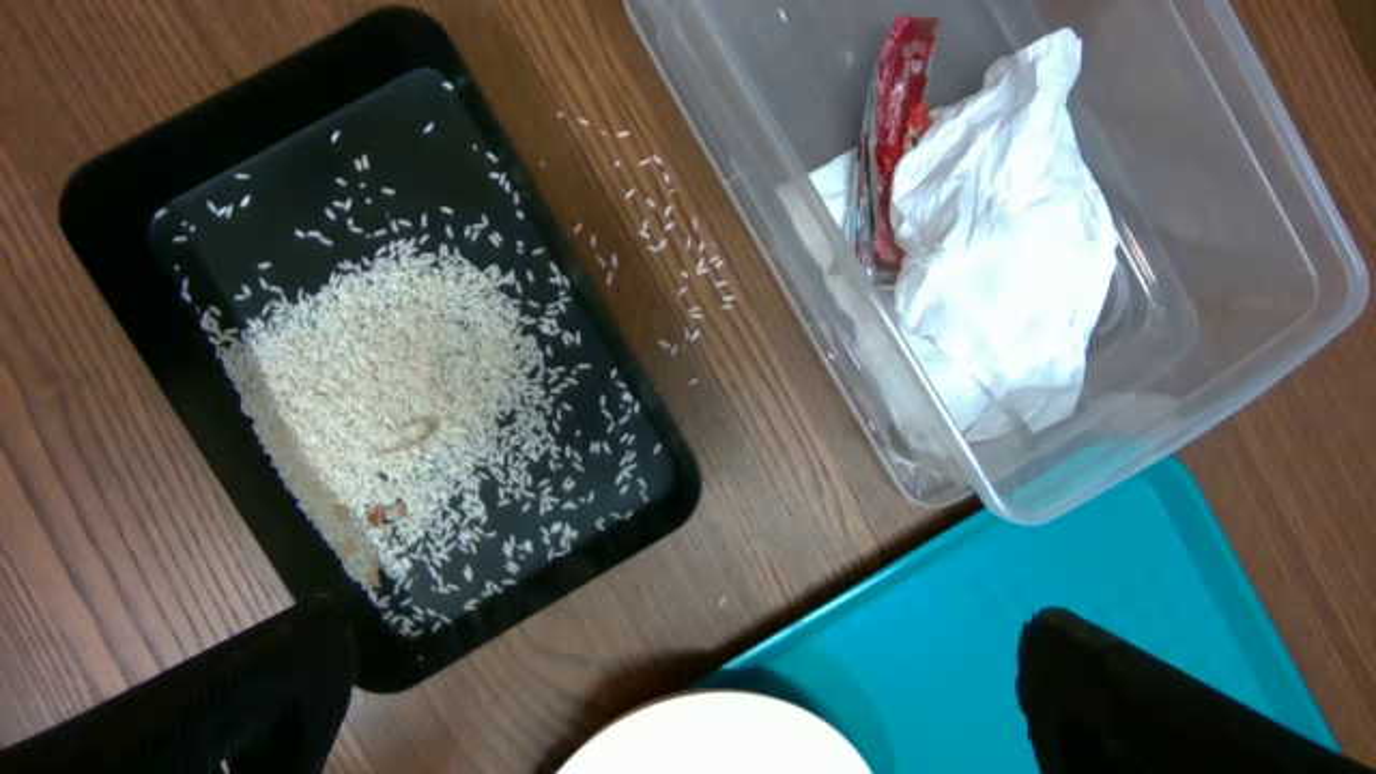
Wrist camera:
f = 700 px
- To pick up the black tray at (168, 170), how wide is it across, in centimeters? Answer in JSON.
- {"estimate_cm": 19.7}
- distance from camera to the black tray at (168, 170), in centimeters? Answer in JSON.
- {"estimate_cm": 32.6}
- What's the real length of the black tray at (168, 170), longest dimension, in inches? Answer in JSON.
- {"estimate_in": 11.3}
